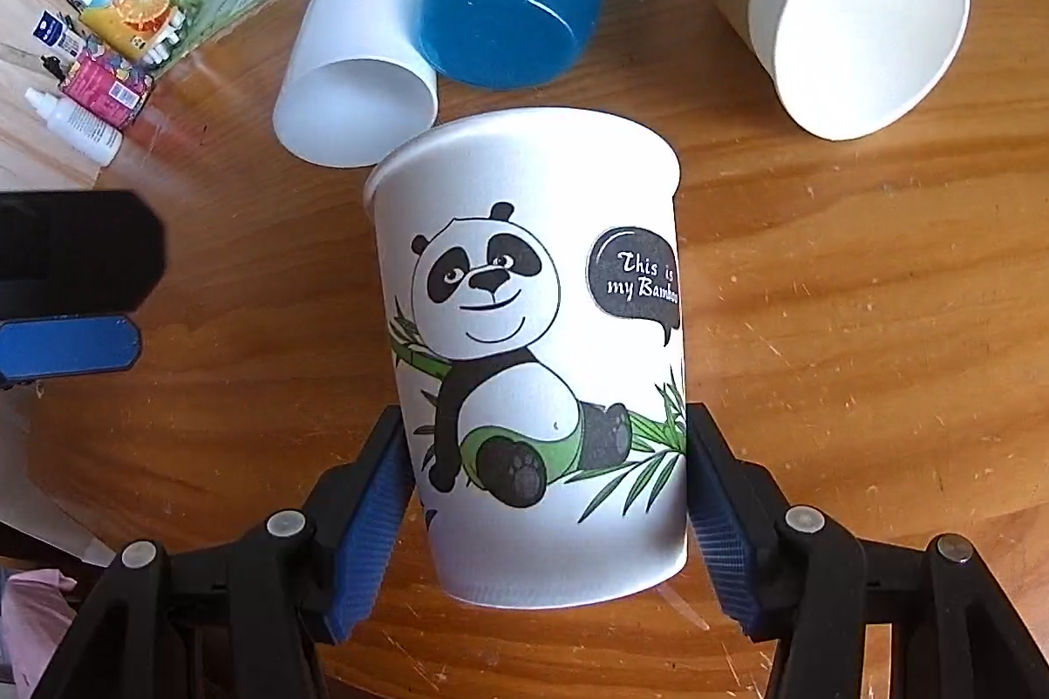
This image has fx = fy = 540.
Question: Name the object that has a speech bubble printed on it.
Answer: It is a white paper cup with a cartoon panda on it.

Question: Would a ruler show the white panda paper cup at pixel (530, 323) as wider than 2 centimetres? (Y/N)
Answer: Y

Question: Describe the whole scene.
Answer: A black gripper with blue pads holds a white cup decorated with a cartoon panda and bamboo over a wooden surface. Two white cups and a blue rounded object are near the top edge. Small colourful packages and a white bottle sit in the upper left corner.

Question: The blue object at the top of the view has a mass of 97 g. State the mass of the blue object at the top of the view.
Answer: 97 g

